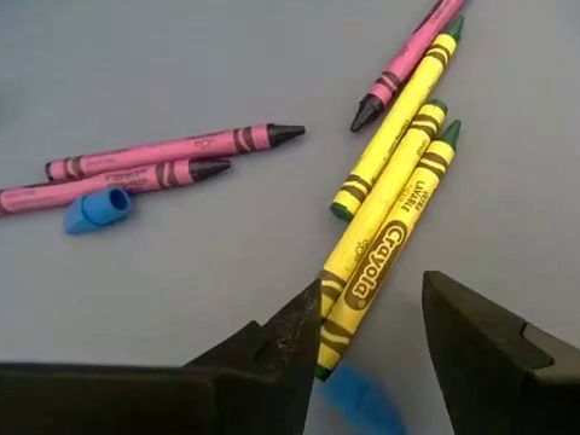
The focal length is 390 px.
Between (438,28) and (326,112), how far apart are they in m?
0.054

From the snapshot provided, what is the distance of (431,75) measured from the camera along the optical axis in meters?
0.133

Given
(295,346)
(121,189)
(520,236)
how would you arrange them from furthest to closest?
(121,189)
(520,236)
(295,346)

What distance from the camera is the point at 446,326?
0.083 meters

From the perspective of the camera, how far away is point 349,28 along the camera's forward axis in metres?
0.154

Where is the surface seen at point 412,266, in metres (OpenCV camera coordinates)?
(0.037, 0.015, 0.114)

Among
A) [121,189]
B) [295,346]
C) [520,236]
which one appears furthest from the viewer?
[121,189]

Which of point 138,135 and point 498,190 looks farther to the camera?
point 138,135

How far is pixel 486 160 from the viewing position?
12.3cm

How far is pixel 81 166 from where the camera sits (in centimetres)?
14.4

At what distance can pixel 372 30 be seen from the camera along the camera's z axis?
0.152 meters

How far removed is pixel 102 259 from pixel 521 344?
12.2 cm

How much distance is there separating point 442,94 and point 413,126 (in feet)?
0.071

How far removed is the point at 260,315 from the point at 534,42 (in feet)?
0.456

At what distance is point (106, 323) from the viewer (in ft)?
0.406

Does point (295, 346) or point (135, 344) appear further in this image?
point (135, 344)

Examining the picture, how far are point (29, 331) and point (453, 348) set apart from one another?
124 mm

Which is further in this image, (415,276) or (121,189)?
(121,189)

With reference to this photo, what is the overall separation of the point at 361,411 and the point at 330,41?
0.429 feet

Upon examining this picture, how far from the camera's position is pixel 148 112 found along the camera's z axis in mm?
153

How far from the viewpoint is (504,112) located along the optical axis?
0.420 feet

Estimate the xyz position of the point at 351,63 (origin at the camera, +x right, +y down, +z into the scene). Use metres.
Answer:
(0.023, -0.058, 0.147)

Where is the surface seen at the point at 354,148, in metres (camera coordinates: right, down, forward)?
(0.022, -0.024, 0.132)
